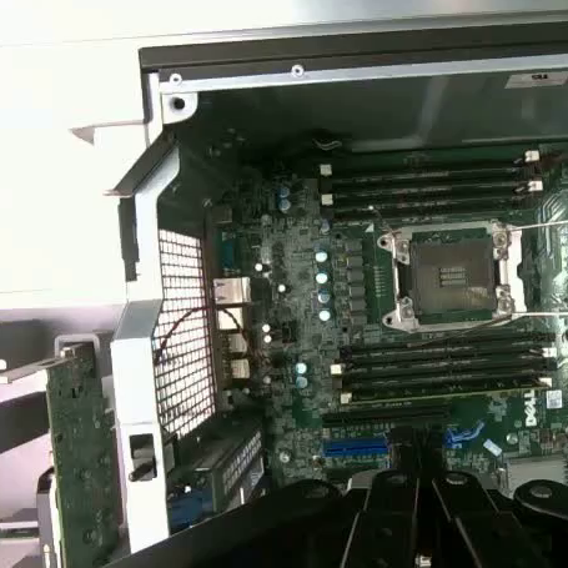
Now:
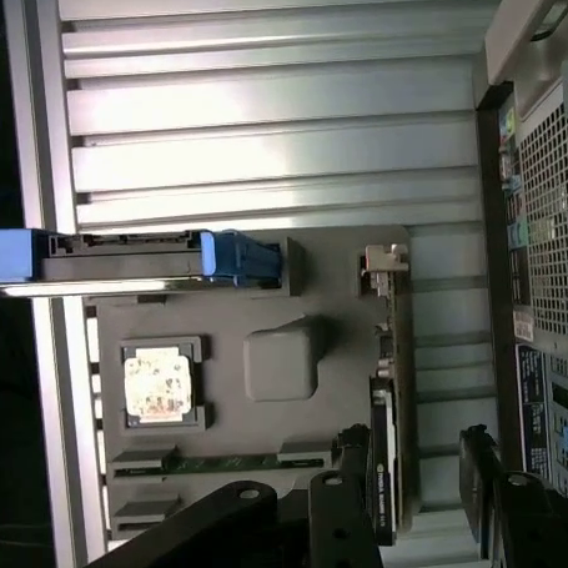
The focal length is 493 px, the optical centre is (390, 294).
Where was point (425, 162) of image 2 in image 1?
hidden
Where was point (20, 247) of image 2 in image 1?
out of view
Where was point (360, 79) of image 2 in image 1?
hidden
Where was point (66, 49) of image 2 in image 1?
out of view
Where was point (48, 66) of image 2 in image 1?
out of view
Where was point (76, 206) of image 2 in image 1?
out of view
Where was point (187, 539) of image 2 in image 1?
on the gripper
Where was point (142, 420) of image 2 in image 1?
out of view
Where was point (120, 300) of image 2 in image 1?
out of view
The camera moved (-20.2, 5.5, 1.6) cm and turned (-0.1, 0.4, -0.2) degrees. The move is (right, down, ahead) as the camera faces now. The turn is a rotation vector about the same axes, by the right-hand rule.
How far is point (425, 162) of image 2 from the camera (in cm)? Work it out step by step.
In image 1: hidden, so can't triangulate
Depth ≈ 34.8 cm
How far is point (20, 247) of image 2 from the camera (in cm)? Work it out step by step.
In image 1: out of view, so can't triangulate
Depth ≈ 18.6 cm
